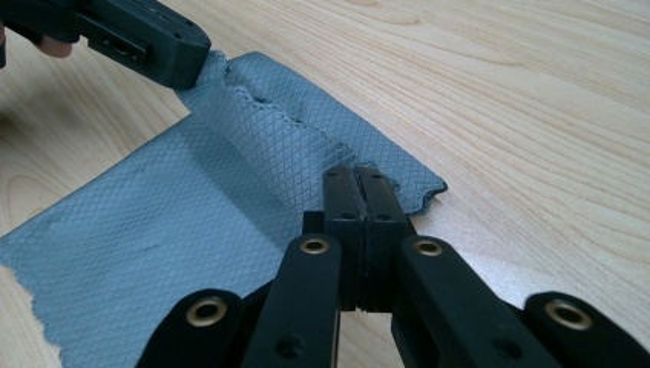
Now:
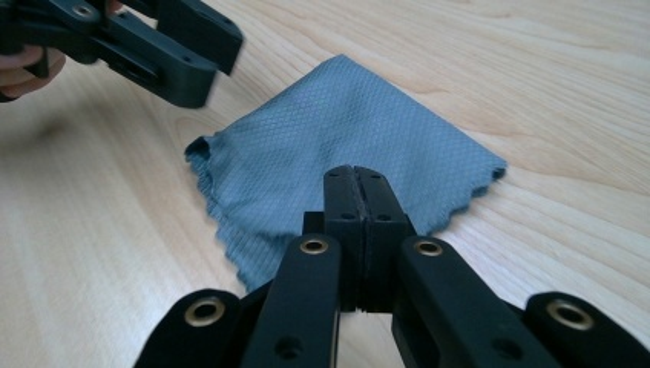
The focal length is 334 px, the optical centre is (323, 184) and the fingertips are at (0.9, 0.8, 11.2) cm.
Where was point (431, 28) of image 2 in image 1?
[329, 40]
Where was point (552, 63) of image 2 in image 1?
[461, 85]
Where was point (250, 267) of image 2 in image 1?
out of view
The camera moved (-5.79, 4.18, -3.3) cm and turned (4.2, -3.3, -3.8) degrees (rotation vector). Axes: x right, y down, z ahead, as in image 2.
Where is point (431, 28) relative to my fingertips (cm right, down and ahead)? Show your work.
In image 1: (329, 40)
Lens distortion: small
With the camera's turn undone = (329, 40) rotated by (-4.2, 3.3, 3.8) degrees = (356, 69)
Shift in x = 356 - 431 = -75 px
Pixels from centre = 356 - 323 = 33 px
Depth = (focal length × move right - pixels from centre × move ahead) / shift = (334 × (-5.79) - 33 × (-3.3)) / (-75) = (-1933.86 - (-108.9)) / (-75) = -1824.96 / (-75) = 24.3 cm
Right of the camera ≈ 7.9 cm
Down from the camera ≈ -11.5 cm
Offset = (right, down, depth) - fingertips = (7.9, -11.5, 24.3) - (0.9, 0.8, 11.2) = (7.0, -12.3, 13.1) cm
Would closing now pinch that exact spot? no
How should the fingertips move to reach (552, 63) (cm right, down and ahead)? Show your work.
In image 1: (461, 85)
Lens distortion: small
With the camera's turn undone = (461, 85) rotated by (-4.2, 3.3, 3.8) degrees = (487, 119)
Shift in x = 487 - 552 = -65 px
Pixels from centre = 487 - 323 = 164 px
Depth = (focal length × move right - pixels from centre × move ahead) / shift = (334 × (-5.79) - 164 × (-3.3)) / (-65) = (-1933.86 - (-541.2)) / (-65) = -1392.66 / (-65) = 21.4 cm
Right of the camera ≈ 14.9 cm
Down from the camera ≈ -7.9 cm
Offset = (right, down, depth) - fingertips = (14.9, -7.9, 21.4) - (0.9, 0.8, 11.2) = (14.0, -8.7, 10.2) cm
Would closing now pinch that exact spot? no
